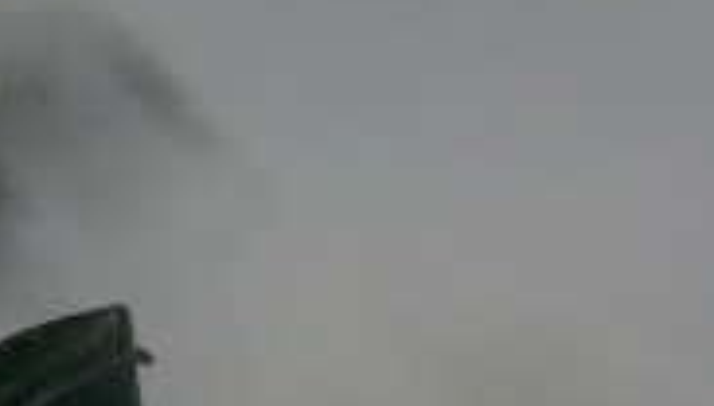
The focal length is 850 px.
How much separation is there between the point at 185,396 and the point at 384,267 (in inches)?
3.25

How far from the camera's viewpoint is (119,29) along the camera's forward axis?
469 millimetres

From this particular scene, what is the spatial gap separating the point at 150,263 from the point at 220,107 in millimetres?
100

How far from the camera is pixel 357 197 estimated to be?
0.342 meters

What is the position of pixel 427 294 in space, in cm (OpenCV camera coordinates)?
(2.5, 3.3, 29.7)

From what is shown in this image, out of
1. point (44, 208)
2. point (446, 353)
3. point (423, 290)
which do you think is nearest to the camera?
point (446, 353)

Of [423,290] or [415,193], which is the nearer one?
[423,290]

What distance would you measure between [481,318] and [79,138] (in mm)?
208

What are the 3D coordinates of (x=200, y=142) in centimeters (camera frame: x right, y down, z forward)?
(-6.6, -2.5, 38.4)

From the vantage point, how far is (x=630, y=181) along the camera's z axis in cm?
32.7

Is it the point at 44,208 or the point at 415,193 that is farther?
the point at 44,208

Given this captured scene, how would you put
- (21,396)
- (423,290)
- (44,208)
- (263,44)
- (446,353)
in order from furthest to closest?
(263,44), (44,208), (423,290), (446,353), (21,396)

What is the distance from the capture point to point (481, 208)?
326 mm

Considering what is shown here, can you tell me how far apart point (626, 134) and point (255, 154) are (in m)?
0.156

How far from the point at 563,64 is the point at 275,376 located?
0.207 metres

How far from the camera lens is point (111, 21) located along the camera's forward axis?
47.7cm

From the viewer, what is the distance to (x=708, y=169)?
0.326 meters

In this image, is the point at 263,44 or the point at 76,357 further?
the point at 263,44

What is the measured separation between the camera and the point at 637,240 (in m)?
0.302

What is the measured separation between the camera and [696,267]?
0.287 meters

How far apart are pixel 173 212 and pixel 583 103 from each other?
17.9cm

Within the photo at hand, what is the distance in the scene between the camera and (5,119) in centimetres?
41.7

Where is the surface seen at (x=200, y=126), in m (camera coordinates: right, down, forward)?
(-0.067, -0.032, 0.392)
